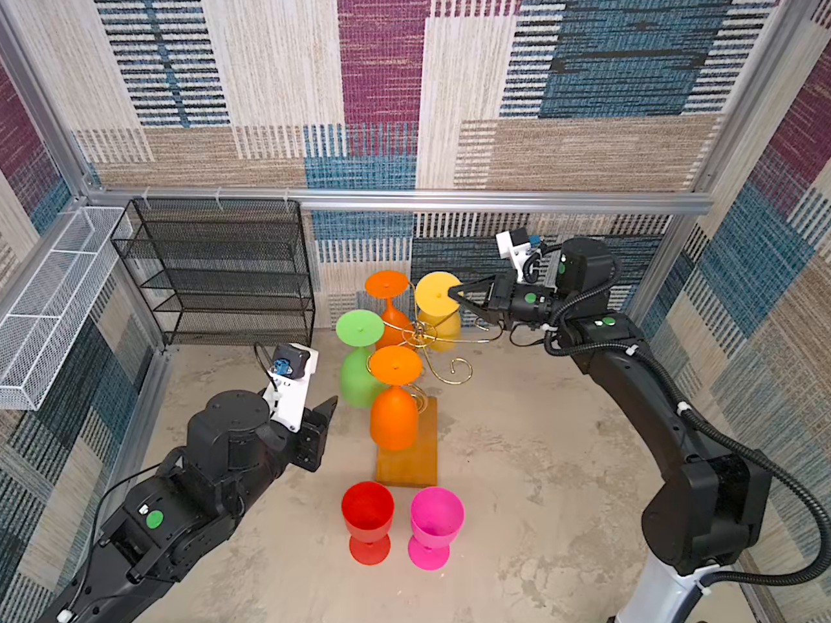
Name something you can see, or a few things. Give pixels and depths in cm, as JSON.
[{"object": "red wine glass", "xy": [366, 505], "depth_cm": 77.7}, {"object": "pink wine glass", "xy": [438, 514], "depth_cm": 81.3}, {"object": "black mesh shelf", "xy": [213, 262], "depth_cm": 110.8}]
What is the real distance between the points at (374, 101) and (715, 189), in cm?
68.2
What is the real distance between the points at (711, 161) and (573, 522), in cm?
73.3
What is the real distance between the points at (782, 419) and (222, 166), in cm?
107.8
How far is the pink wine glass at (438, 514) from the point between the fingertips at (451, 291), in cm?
36.5
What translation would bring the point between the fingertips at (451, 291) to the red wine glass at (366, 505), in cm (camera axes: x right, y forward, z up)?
-13.4, 0.4, -33.7
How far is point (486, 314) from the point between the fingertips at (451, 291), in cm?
7.7
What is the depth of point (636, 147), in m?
0.925
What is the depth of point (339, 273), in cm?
114.6
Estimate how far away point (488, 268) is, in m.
1.146
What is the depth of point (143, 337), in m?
1.208
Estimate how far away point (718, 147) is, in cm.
90.5
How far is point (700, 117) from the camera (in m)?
0.883
